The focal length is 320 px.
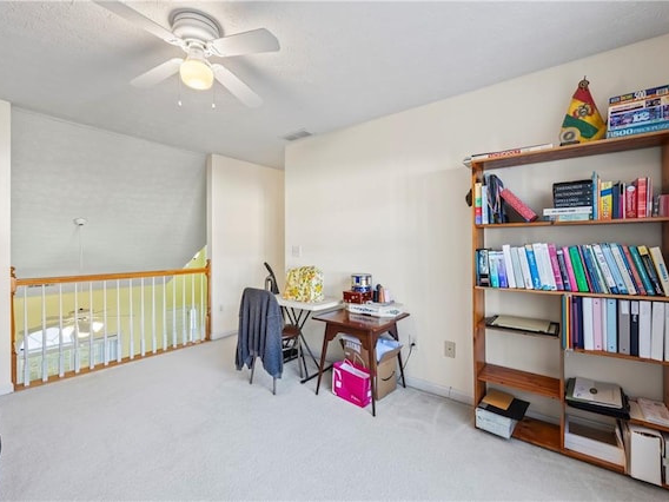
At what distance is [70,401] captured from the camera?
8.14 ft

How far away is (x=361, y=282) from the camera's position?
2.86 metres

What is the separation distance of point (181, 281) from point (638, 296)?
4.92 meters

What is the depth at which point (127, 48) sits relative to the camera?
1895mm

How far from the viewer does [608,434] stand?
1.88 metres

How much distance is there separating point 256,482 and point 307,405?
0.80 metres

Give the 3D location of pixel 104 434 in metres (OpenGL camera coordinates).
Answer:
(-1.47, -1.17, -2.04)

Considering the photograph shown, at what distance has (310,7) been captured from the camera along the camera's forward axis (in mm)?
1567

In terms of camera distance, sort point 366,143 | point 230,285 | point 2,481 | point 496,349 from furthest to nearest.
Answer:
1. point 230,285
2. point 366,143
3. point 496,349
4. point 2,481

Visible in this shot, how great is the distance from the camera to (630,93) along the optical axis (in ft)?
5.73

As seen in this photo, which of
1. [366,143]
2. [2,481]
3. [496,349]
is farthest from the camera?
[366,143]

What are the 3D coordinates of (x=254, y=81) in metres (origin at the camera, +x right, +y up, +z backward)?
(-0.57, 1.22, -2.30)

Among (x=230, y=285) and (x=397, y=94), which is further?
(x=230, y=285)

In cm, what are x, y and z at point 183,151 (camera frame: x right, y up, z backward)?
(-183, 120, -386)

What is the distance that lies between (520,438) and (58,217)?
4.45m

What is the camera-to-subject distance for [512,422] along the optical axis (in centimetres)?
198

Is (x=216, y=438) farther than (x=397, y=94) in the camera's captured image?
No

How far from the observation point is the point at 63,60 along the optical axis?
6.57 ft

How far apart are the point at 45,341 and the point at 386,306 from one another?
316cm

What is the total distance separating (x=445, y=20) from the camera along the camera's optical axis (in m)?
1.67

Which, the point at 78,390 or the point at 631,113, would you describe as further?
the point at 78,390

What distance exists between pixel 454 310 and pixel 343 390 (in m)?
1.08

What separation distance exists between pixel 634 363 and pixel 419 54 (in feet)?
7.29
